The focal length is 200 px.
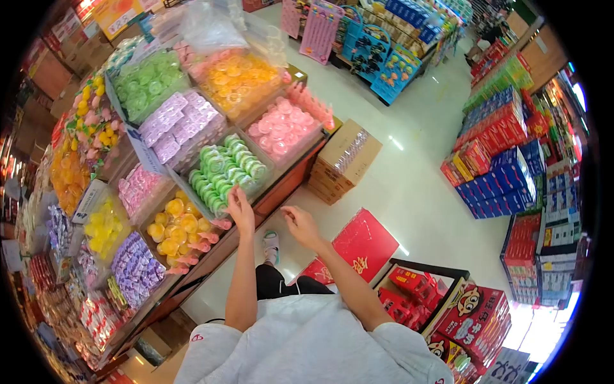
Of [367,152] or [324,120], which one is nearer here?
[324,120]

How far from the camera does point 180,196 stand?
0.69 m

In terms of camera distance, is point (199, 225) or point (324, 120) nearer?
point (199, 225)

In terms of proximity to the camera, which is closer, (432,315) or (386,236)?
(432,315)

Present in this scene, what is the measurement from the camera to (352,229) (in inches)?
56.46

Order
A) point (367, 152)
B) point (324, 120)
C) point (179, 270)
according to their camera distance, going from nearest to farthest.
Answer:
point (179, 270)
point (324, 120)
point (367, 152)

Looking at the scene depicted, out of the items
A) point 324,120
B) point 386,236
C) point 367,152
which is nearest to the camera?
point 324,120

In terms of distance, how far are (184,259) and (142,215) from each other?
255 millimetres

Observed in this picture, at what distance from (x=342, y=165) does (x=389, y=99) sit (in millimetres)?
1128

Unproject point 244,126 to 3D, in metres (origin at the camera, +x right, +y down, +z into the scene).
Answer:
(-0.211, -0.265, 0.771)

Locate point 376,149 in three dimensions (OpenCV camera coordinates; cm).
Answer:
(43.3, -21.3, 96.5)

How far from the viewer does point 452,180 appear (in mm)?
1515

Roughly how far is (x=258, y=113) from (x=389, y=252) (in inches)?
56.27

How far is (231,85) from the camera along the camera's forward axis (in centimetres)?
69.2

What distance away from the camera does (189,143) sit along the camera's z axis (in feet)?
2.15

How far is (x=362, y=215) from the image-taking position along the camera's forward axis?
1.47m

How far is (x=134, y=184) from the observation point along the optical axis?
61.2cm

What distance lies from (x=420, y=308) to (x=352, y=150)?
142.5cm

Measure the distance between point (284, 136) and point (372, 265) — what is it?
1224 mm

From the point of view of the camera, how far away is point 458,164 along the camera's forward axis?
4.638 feet

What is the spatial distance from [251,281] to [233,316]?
0.10 m

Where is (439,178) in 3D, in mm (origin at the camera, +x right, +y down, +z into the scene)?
(1450, -110, 1583)

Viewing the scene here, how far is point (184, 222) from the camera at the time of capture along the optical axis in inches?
24.74
